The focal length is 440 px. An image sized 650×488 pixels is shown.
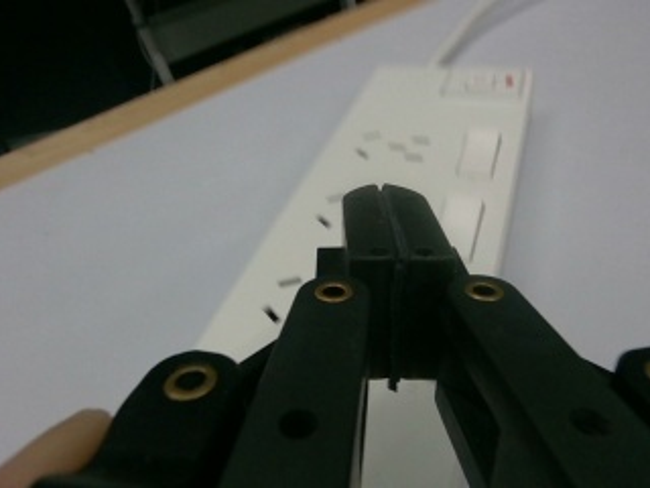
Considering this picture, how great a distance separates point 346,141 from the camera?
213 mm

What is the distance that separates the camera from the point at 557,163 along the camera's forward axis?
0.683 ft

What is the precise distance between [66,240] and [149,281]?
0.234 ft

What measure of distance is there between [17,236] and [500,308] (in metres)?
0.274

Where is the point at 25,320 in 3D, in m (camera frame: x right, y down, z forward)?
(-0.137, 0.035, 0.209)

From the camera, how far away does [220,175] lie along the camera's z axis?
0.260 metres

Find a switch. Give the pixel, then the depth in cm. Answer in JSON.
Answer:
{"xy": [476, 153], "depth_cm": 18.7}

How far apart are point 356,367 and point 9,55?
6.376 feet

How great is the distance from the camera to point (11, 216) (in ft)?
0.899

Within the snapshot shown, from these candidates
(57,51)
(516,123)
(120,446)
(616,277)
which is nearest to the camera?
(120,446)

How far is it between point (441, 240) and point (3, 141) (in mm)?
2066

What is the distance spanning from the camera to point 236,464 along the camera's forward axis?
48 millimetres

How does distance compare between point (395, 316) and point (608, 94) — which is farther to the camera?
point (608, 94)

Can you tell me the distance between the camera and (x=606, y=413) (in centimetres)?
5.1

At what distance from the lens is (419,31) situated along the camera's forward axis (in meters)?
0.348

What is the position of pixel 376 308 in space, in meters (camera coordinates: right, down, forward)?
(0.010, 0.013, 0.088)

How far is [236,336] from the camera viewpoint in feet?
0.483
